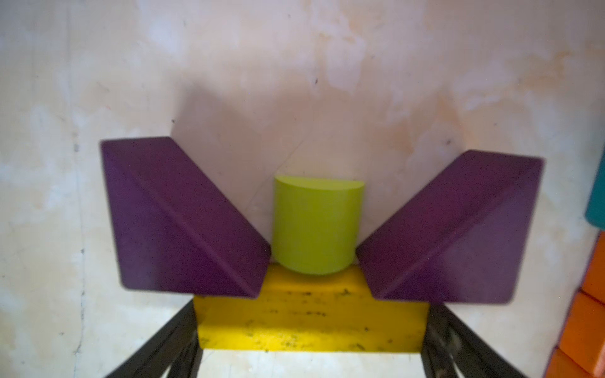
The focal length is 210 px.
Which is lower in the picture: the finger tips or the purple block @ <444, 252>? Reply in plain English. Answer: In the picture, the finger tips appear lower than the purple block @ <444, 252>.
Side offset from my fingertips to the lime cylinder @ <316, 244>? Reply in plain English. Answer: For the lime cylinder @ <316, 244>: 0.4 centimetres right.
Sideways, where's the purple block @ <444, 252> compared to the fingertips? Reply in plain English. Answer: Best guess: 4.1 centimetres right.
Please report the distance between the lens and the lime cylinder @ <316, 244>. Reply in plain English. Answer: The lime cylinder @ <316, 244> sits about 7.3 centimetres away.
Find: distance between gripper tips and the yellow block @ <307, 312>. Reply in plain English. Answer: It measures 1.9 centimetres.
